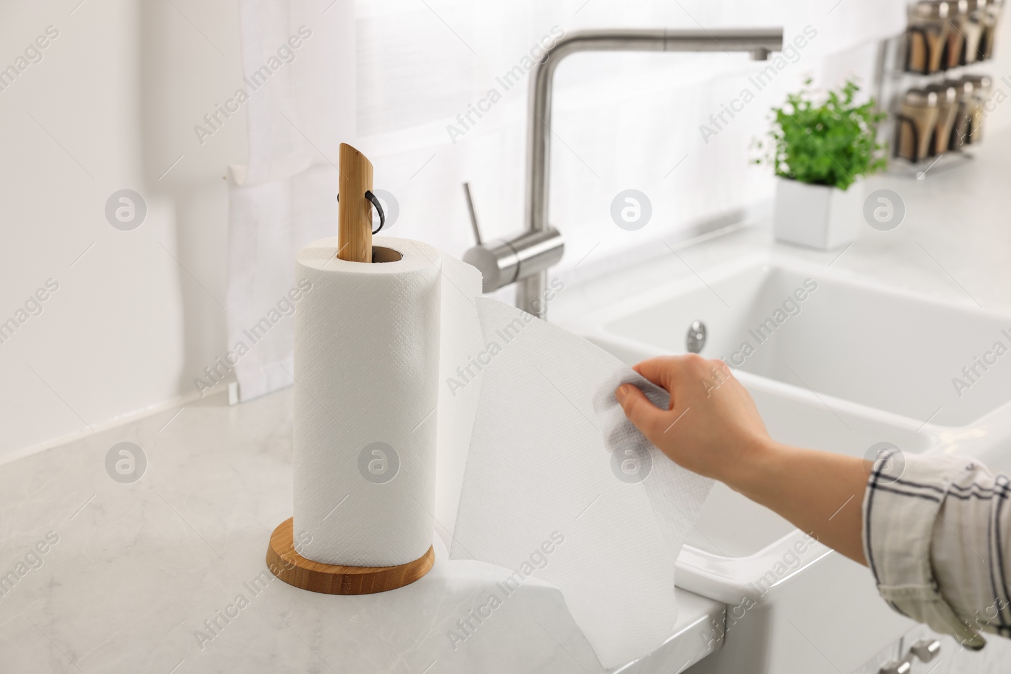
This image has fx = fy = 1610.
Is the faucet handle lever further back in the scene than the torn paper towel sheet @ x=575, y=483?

Yes

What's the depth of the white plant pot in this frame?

189.0 cm

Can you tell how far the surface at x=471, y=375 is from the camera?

109.3 cm

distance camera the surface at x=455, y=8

146.5 cm

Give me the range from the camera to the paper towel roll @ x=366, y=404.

105.1 cm

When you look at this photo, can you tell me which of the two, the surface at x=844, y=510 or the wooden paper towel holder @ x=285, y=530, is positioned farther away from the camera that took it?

The wooden paper towel holder @ x=285, y=530

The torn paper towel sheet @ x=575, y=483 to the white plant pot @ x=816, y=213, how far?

91.3 cm

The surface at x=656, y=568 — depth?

104.9 cm

